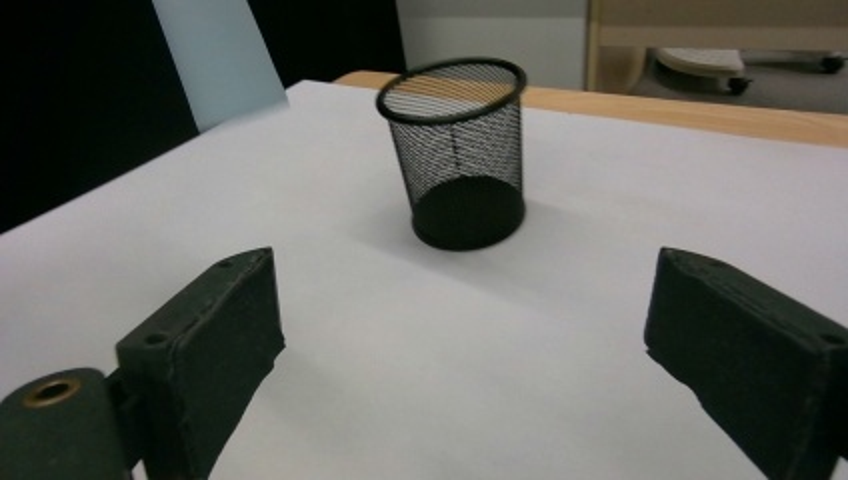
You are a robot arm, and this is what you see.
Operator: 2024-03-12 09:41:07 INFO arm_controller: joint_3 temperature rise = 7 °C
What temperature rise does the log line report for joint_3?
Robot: 7 °C
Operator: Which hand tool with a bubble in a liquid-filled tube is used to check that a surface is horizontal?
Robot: A spirit level
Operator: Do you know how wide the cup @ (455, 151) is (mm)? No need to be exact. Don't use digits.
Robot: seventy-eight millimetres
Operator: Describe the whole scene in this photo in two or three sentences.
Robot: A black wire-mesh holder, round and open at the top, stands empty on a white-covered table with a wooden edge. Two dark gripper jaws reach in from the lower left and right corners. Behind the table are a pale wall, a dark area on the left and part of some wheeled furniture on the right.
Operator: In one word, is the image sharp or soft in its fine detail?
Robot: Soft
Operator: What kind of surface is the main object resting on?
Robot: A white-covered table
